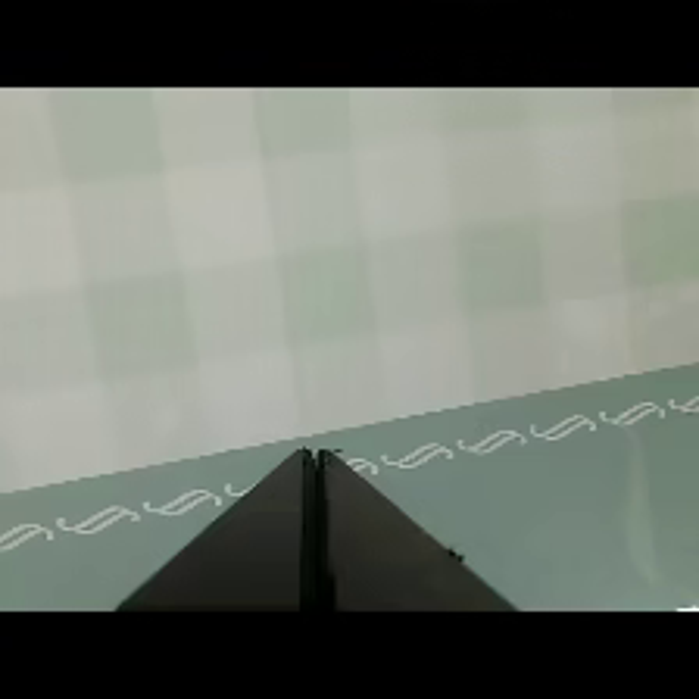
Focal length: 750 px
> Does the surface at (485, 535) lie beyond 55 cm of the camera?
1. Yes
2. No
2
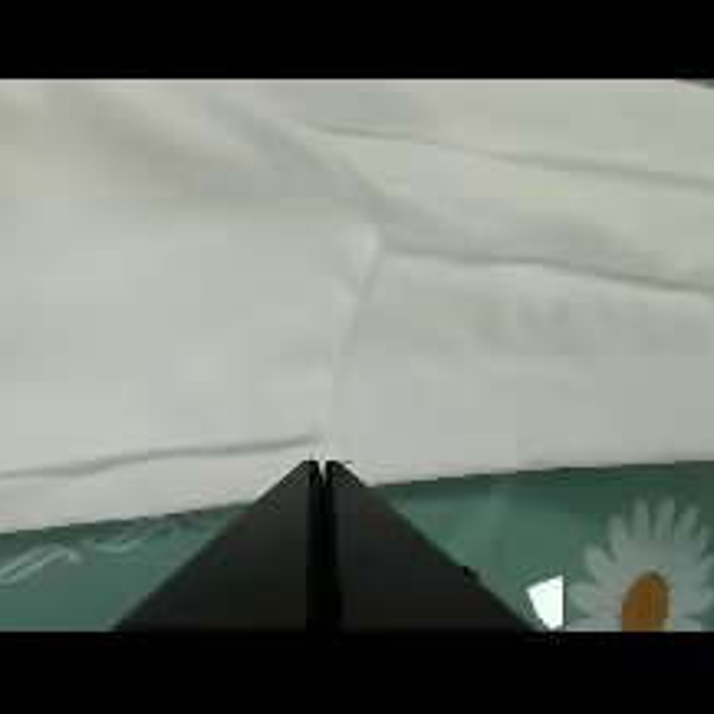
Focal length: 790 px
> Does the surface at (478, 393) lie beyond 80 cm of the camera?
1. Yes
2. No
2
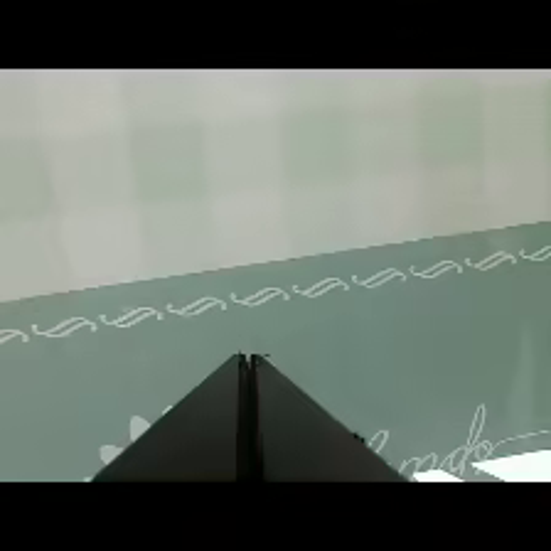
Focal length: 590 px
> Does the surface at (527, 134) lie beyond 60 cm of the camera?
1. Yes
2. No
2
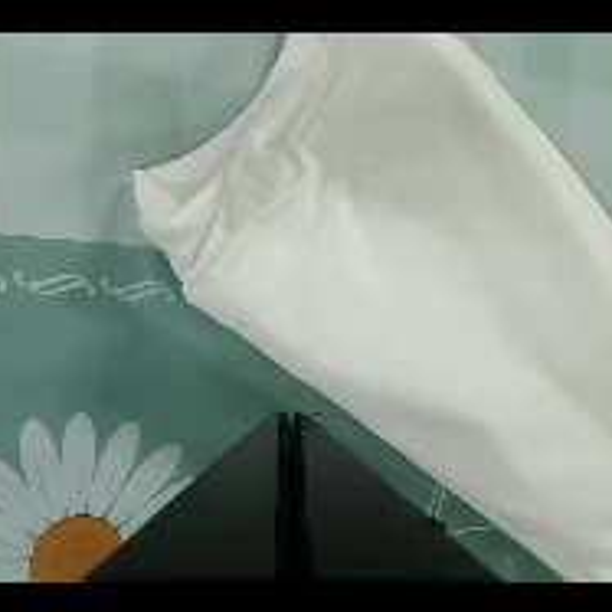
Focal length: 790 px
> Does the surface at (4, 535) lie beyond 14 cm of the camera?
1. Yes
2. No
1
